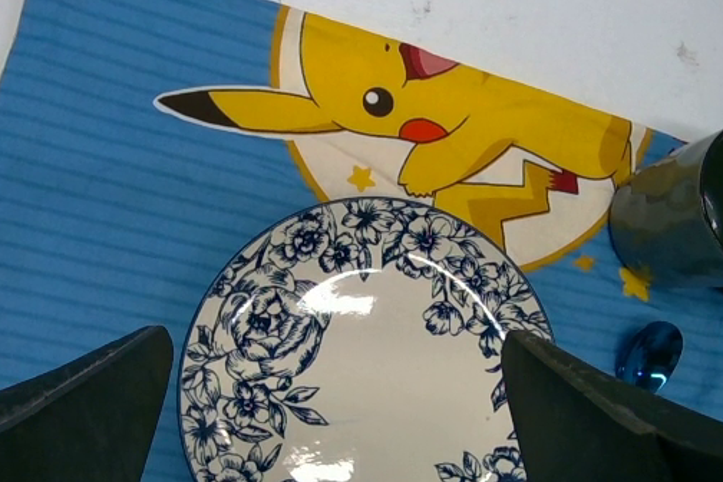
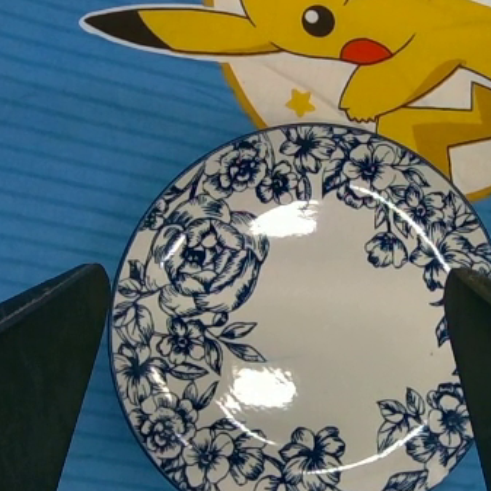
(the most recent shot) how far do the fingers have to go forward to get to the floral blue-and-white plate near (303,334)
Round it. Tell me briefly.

7 centimeters.

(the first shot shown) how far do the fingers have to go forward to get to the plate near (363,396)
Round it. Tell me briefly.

About 7 centimeters along the axis.

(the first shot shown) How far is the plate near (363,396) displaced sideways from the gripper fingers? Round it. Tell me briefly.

Roughly 1 centimeter right.

